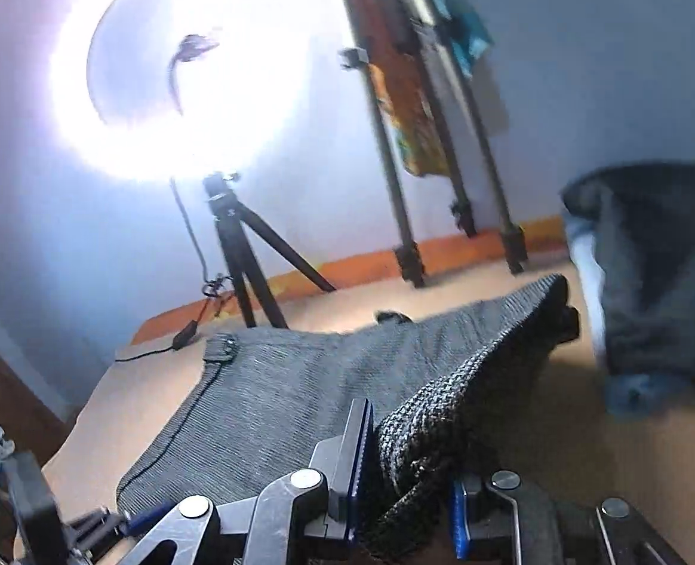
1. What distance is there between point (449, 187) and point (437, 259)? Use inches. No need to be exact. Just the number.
4
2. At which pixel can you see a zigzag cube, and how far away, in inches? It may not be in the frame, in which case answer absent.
absent
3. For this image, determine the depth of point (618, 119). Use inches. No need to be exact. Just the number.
12
